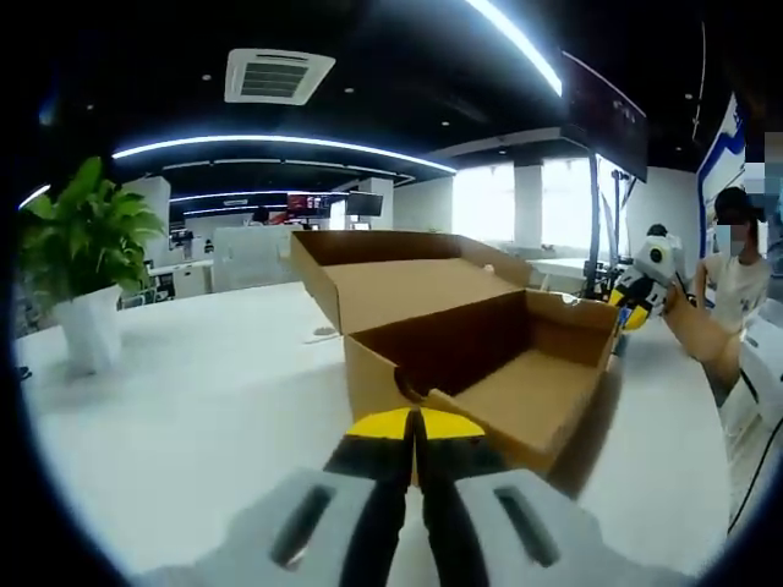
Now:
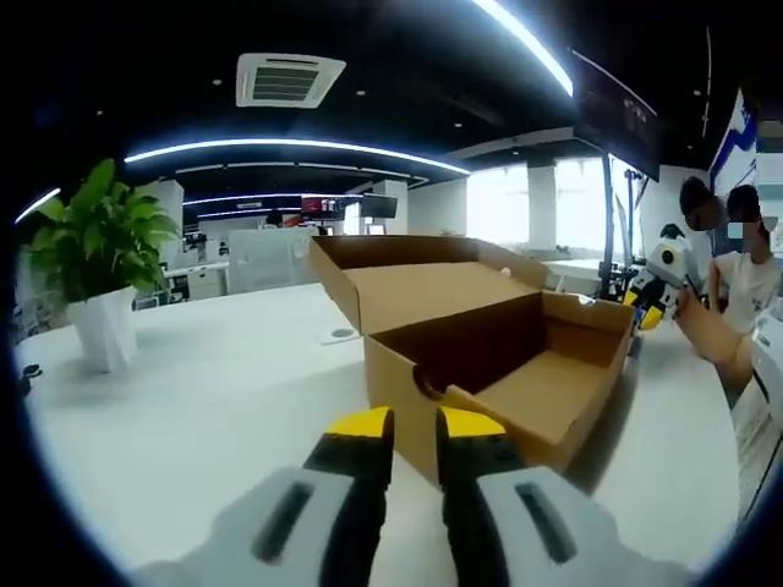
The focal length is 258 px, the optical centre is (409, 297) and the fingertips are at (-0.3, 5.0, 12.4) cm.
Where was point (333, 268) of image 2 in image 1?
[313, 265]
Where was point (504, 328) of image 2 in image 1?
[487, 326]
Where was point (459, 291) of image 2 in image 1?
[441, 289]
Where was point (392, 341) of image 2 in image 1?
[372, 341]
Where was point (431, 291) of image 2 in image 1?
[412, 289]
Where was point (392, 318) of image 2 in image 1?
[372, 317]
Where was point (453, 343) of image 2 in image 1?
[434, 342]
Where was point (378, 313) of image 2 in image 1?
[359, 312]
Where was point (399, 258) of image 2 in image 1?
[381, 255]
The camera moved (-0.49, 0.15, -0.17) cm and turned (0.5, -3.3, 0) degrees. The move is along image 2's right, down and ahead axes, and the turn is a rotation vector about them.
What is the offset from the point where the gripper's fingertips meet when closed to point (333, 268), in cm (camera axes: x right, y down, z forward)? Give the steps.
Match in image 1: (313, 265)
Lens distortion: small
Corrected for the turn = (313, 265) rotated by (-0.5, 3.3, 0) degrees = (330, 268)
Shift in x = 330 - 333 = -3 px, too small to triangulate
Depth: about 22.7 cm
Right of the camera: about -6.9 cm
Down from the camera: about -2.7 cm
From the fingertips = (right, down, depth) - fingertips = (-6.9, -2.7, 22.7) - (-0.3, 5.0, 12.4) = (-6.6, -7.7, 10.3) cm
Between the fingers? no
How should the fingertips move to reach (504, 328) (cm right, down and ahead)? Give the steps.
Match in image 1: (487, 326)
Lens distortion: small
Corrected for the turn = (487, 326) rotated by (-0.5, 3.3, 0) degrees = (504, 329)
Shift in y = 329 - 328 = 1 px, too small to triangulate
Depth: about 30.5 cm
Right of the camera: about 11.9 cm
Down from the camera: about 3.8 cm
From the fingertips = (right, down, depth) - fingertips = (11.9, 3.8, 30.5) - (-0.3, 5.0, 12.4) = (12.2, -1.2, 18.1) cm
Between the fingers? no
